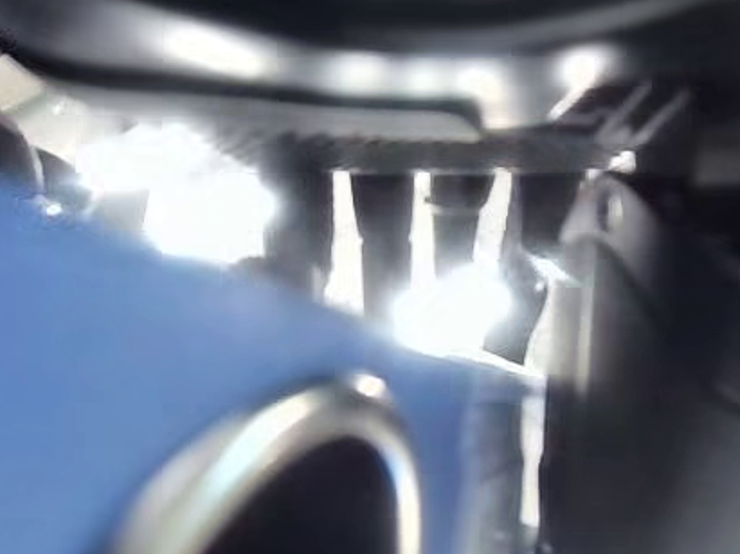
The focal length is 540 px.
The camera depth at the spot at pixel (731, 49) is 39 millimetres.
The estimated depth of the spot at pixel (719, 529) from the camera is 42 millimetres.
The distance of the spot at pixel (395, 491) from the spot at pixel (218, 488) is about 20 millimetres.
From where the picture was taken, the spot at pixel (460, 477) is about 71 millimetres away.
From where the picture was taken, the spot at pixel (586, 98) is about 43 millimetres away.
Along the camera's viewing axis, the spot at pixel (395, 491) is 62 millimetres out.
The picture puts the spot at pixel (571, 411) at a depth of 55 millimetres.
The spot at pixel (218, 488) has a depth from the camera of 56 millimetres.
